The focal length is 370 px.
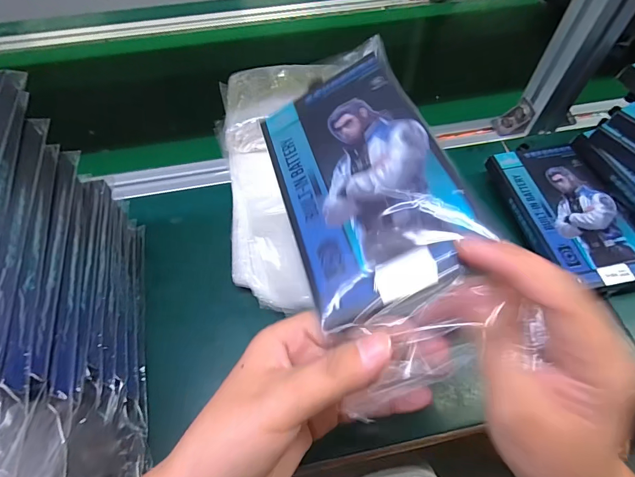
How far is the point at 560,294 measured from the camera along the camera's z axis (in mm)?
146

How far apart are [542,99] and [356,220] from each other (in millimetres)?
365

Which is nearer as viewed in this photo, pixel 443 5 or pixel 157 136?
pixel 157 136

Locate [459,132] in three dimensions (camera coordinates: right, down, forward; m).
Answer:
(0.184, -0.137, 0.482)

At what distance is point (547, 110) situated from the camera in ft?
1.459

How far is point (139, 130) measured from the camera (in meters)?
0.557

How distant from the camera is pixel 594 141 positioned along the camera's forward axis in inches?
15.35

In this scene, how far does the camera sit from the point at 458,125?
49.4 cm

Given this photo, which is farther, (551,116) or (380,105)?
(551,116)

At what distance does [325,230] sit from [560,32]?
0.374 m

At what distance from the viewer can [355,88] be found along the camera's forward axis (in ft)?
0.812

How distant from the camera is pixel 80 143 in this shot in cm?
47.3

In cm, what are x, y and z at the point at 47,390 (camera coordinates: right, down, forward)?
(-14.8, 8.3, 20.5)

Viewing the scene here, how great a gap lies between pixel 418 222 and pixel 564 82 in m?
0.354

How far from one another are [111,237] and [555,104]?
19.56 inches

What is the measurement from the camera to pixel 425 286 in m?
0.177

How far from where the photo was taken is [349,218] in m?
0.208

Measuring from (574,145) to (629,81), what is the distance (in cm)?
7.5

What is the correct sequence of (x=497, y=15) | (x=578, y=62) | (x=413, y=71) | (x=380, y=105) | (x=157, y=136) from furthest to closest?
(x=413, y=71) > (x=497, y=15) > (x=157, y=136) > (x=578, y=62) > (x=380, y=105)

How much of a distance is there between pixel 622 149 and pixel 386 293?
13.81 inches

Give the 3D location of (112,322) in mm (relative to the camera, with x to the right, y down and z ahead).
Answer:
(-157, 65, 285)

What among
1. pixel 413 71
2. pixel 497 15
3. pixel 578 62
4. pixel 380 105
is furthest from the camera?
pixel 413 71

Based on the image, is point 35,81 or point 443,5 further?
point 443,5
